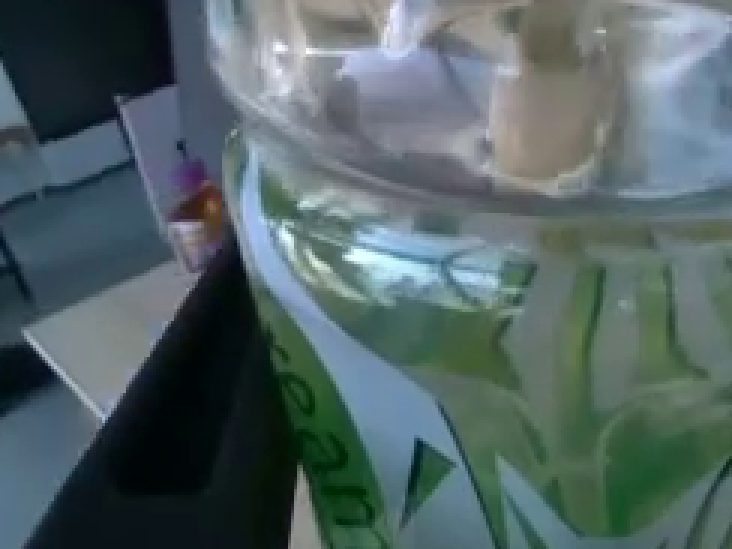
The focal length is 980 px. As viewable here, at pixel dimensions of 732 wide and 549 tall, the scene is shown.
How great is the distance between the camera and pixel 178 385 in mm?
95

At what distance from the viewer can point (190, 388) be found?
95 millimetres

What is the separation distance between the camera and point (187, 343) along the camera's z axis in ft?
0.324

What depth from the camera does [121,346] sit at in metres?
1.170
